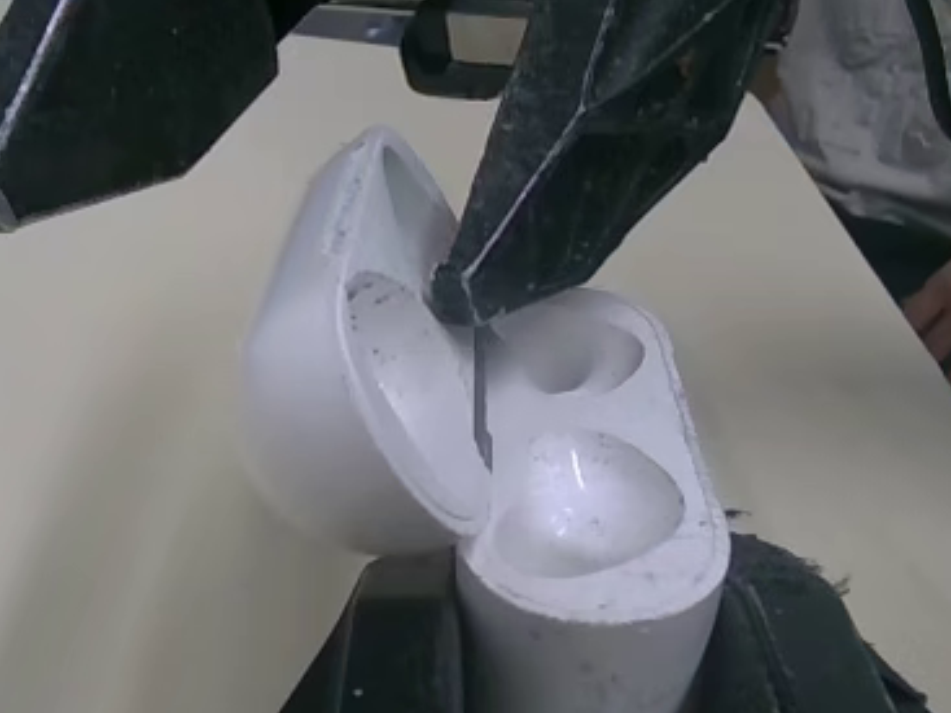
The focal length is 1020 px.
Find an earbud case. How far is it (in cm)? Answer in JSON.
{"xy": [586, 540], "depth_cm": 7.7}
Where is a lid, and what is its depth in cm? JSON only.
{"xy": [358, 408], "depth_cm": 7.3}
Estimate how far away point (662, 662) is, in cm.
7.3
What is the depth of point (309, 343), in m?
0.074
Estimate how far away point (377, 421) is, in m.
0.074
